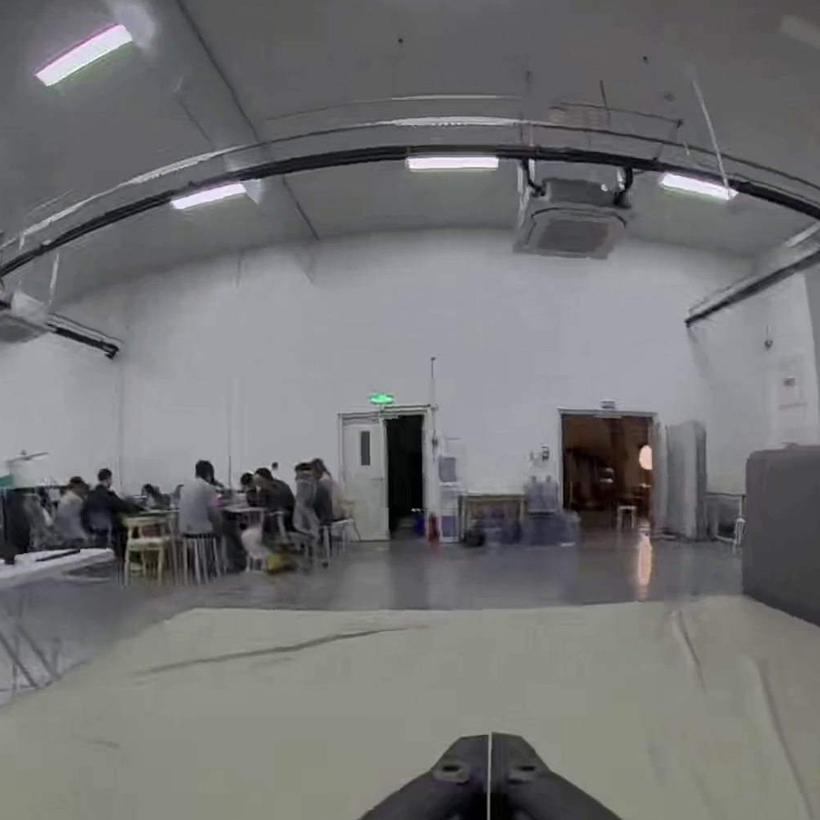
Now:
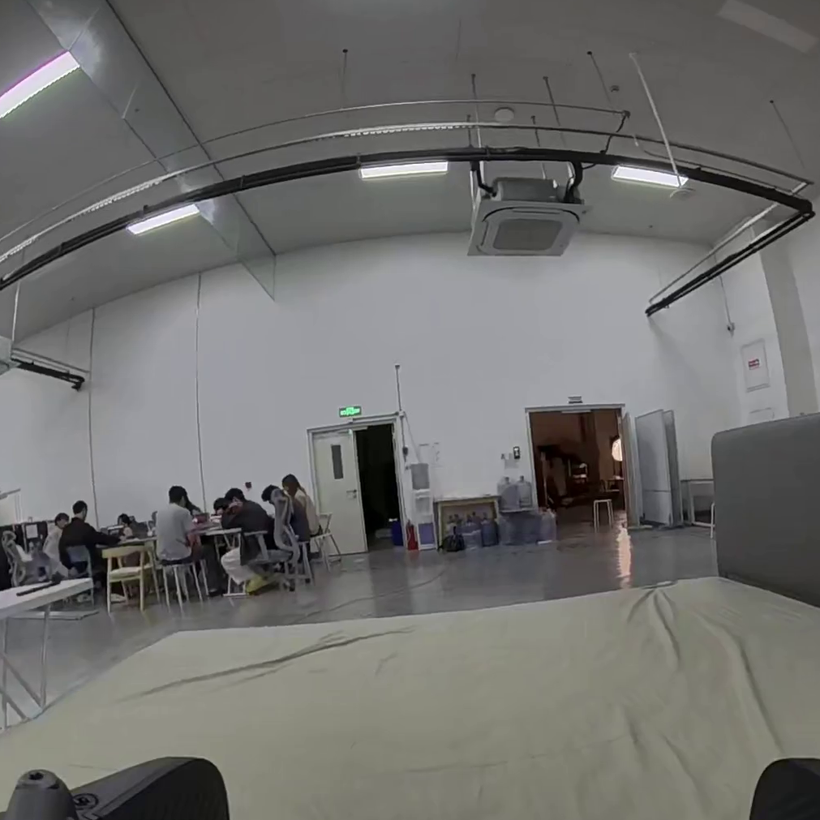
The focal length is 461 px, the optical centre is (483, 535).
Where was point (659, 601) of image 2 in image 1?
[682, 618]
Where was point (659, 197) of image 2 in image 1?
[706, 208]
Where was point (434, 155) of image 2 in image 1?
[484, 150]
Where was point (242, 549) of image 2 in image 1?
[263, 528]
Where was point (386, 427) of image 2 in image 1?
[417, 418]
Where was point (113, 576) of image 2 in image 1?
[133, 545]
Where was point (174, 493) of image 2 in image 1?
[201, 468]
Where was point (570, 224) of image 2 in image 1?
[616, 228]
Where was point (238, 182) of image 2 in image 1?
[286, 164]
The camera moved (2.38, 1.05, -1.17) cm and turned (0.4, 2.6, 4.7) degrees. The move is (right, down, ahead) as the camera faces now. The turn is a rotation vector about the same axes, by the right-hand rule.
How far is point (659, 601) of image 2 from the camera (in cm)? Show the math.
Same point in image 1: (682, 618)
Lens distortion: too large to triangulate
Depth: about 130.5 cm
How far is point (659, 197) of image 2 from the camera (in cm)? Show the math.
Same point in image 1: (706, 208)
Lens distortion: too large to triangulate
Depth: about 568.7 cm
